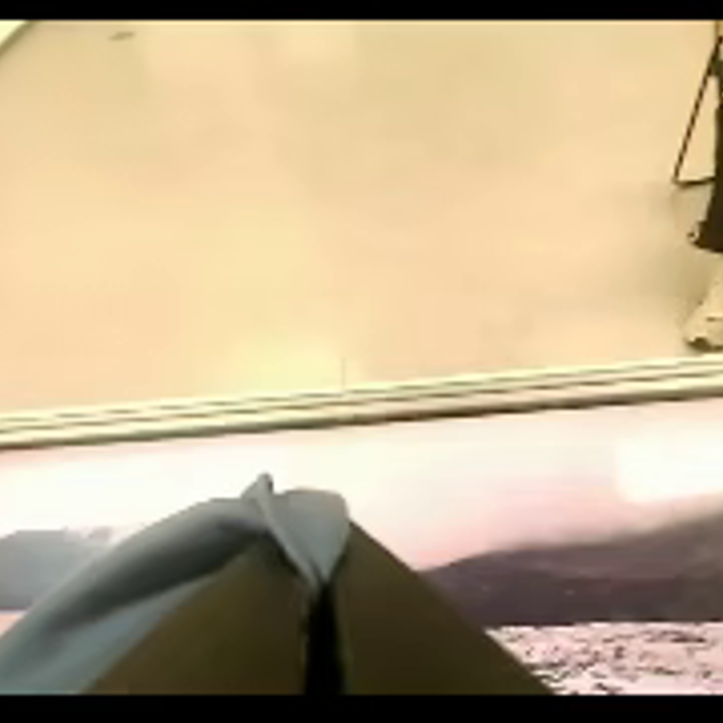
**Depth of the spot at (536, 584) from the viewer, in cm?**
About 88.9 cm from the camera.

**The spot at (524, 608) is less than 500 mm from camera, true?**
nope

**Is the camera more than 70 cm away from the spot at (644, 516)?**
yep

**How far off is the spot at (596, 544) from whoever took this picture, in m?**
About 0.930 m from the camera.

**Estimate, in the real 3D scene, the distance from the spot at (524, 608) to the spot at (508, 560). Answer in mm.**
It's about 63 mm.

